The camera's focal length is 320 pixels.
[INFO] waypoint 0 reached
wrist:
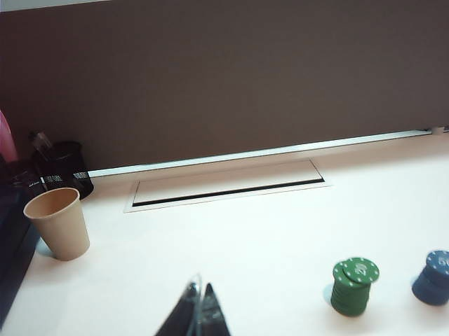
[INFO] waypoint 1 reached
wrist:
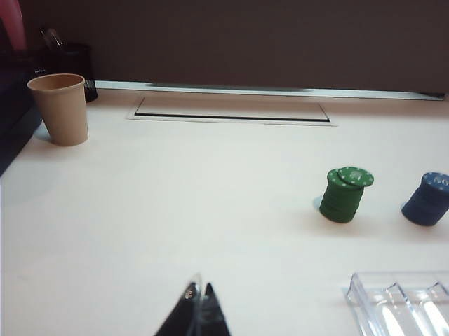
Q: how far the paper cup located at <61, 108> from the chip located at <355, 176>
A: 40.3cm
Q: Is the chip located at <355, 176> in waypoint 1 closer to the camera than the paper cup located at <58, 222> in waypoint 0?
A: Yes
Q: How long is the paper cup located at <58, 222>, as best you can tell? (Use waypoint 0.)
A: 11.1cm
